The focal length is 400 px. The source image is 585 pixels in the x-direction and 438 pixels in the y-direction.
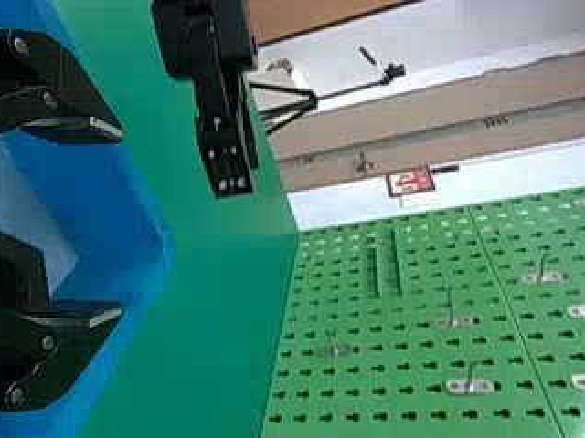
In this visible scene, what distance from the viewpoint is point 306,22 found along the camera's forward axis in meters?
2.62

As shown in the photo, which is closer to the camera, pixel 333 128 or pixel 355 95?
pixel 333 128

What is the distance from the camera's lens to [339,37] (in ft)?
8.86

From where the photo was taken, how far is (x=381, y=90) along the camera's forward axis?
2530 millimetres

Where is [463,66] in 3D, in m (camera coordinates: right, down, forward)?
(1.071, -0.957, 2.476)

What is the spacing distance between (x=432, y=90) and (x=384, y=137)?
2.052ft

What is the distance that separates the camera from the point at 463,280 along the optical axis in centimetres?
90.1

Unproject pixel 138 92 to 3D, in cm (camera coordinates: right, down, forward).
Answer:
(-22.8, -18.8, 58.0)

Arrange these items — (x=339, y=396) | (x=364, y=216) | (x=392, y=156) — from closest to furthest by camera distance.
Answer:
1. (x=339, y=396)
2. (x=364, y=216)
3. (x=392, y=156)

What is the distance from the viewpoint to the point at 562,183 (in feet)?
4.11

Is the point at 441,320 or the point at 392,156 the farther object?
the point at 392,156

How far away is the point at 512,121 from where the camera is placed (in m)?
1.70

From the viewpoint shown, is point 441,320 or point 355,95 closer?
point 441,320

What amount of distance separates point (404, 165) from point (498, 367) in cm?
106.9

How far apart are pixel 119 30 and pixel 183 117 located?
0.17 metres

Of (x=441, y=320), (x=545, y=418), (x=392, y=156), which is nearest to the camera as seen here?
(x=545, y=418)

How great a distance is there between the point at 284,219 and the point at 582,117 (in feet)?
4.26

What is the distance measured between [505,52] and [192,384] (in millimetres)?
2760

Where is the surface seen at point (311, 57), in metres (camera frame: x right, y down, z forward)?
(0.136, -1.148, 2.807)

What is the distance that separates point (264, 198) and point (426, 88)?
1.74 metres

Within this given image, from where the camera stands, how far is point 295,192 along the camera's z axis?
1729mm

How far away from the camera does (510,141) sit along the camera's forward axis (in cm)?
155.9

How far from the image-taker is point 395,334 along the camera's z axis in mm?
829
